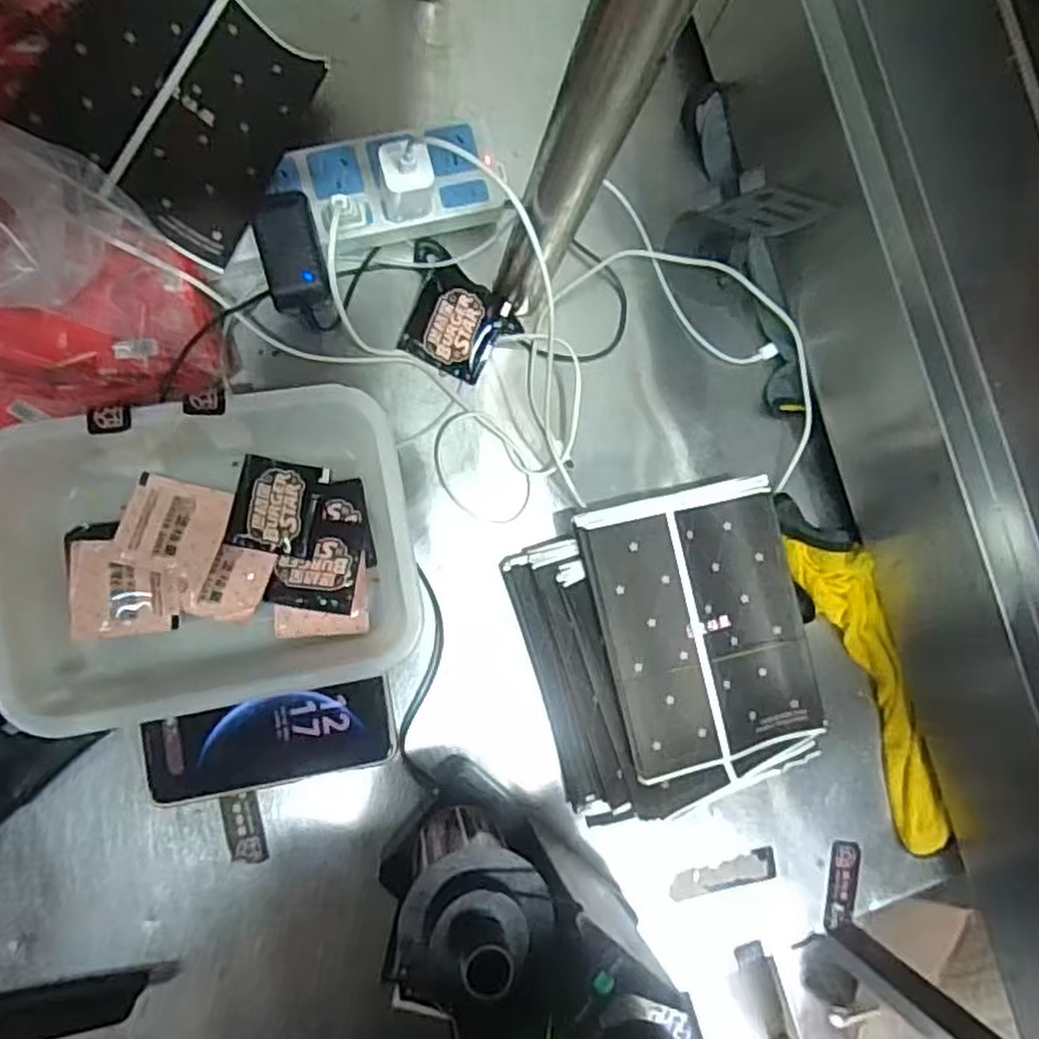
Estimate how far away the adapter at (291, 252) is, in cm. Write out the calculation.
Endpoints: (275, 193), (305, 311)
True size ≈ 8.1 cm
Size in pixels = √((305 − 275)² + (311 − 193)²) = 122 px
Focal length ≈ 740 px
Depth = focal length × true size / size in pixels = 740 × 8.1 / 122 = 49.1 cm
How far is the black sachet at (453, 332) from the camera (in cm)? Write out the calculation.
Endpoints: (480, 285), (433, 367)
True size ≈ 6.9 cm
Size in pixels = √((480 − 433)² + (367 − 285)²) = 95 px
Depth = focal length × true size / size in pixels = 740 × 6.9 / 95 = 53.7 cm
